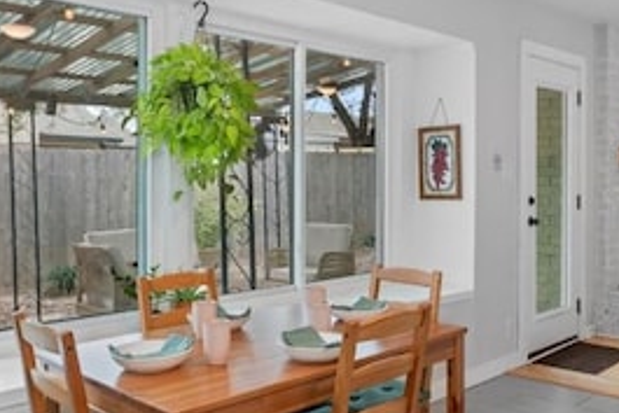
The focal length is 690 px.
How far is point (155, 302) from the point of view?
111 inches

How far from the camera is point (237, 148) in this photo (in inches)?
114

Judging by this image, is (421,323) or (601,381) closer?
(421,323)

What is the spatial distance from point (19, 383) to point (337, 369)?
1.20 m

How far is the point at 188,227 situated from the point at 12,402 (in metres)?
1.20

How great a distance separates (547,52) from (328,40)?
6.31 ft

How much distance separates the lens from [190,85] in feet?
9.37

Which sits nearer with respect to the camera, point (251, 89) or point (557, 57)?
point (251, 89)

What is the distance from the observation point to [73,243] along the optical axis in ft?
10.0

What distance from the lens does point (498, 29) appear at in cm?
459

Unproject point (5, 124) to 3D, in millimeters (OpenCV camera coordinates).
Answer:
(-1244, -338, 2817)

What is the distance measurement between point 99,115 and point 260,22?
1071 millimetres

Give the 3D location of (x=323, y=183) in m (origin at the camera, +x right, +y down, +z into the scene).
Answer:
(0.09, -0.15, 4.23)

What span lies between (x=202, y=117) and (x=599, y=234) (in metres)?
4.08

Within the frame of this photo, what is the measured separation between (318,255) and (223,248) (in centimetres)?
74

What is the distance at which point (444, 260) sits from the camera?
4.53m

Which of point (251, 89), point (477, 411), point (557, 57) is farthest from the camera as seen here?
point (557, 57)

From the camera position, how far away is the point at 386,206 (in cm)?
463

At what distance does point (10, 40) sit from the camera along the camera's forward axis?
2800mm

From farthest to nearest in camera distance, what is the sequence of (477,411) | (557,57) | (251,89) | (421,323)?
(557,57), (477,411), (251,89), (421,323)

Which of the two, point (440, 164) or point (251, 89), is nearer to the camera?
point (251, 89)

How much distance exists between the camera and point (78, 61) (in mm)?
3053

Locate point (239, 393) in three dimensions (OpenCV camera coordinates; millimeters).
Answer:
(-188, 499, 1867)
